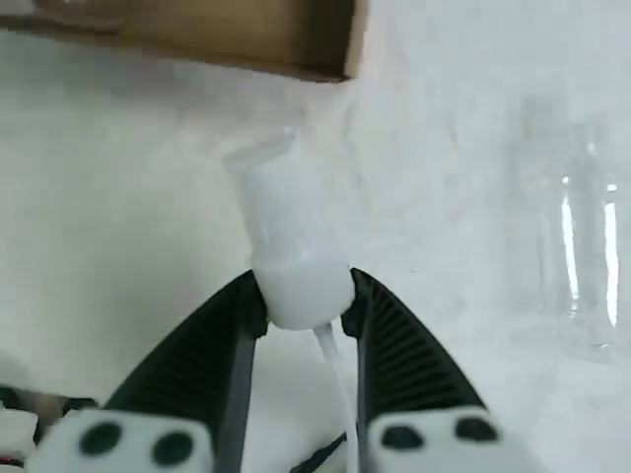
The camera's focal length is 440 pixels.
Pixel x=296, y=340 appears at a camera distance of 250mm.
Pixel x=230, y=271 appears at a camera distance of 243mm.
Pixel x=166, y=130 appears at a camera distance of 226mm.
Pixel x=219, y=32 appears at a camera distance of 209mm.
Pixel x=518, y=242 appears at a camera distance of 224mm.
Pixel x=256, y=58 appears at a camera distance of 210mm.
